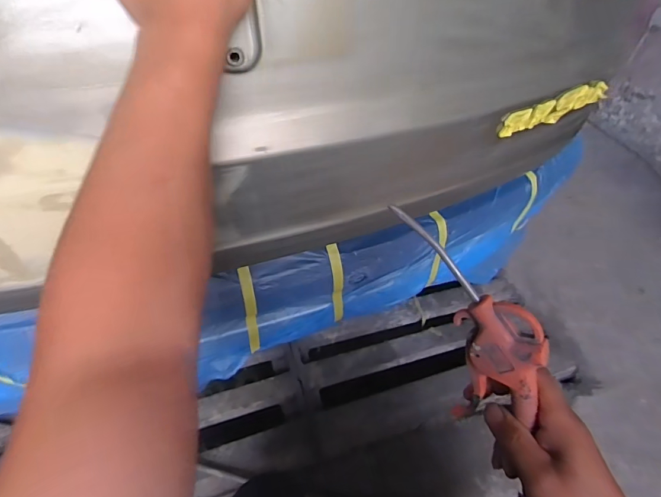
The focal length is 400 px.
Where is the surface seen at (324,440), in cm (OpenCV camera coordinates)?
(-1.4, 47.4, 99.9)

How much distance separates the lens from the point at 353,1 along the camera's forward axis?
0.338 m

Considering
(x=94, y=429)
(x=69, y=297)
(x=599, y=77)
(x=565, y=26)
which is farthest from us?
(x=599, y=77)

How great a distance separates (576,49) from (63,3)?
0.541 m

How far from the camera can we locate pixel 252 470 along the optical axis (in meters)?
0.938

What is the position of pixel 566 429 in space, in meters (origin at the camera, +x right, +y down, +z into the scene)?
(0.174, 0.132, 0.296)

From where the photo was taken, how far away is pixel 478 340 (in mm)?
307

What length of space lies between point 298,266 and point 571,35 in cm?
42.9

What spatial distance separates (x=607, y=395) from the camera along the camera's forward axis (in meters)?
1.167

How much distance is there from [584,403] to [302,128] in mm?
1212

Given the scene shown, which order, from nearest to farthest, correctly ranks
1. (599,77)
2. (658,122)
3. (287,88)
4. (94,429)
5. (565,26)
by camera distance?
(94,429) → (287,88) → (565,26) → (599,77) → (658,122)

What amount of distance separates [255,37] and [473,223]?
1.479 feet

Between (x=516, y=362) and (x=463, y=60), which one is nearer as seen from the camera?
(x=516, y=362)

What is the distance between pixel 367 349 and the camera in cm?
117.8

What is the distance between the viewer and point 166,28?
247 millimetres

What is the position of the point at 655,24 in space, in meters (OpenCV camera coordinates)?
(1.507, -1.040, 1.823)

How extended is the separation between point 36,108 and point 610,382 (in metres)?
1.430

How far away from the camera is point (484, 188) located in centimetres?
59.9

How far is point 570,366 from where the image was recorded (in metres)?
1.250

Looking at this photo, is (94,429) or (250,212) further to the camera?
(250,212)

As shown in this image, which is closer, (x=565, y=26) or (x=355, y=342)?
(x=565, y=26)

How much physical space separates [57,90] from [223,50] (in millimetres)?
140

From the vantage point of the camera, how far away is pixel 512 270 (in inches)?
56.91
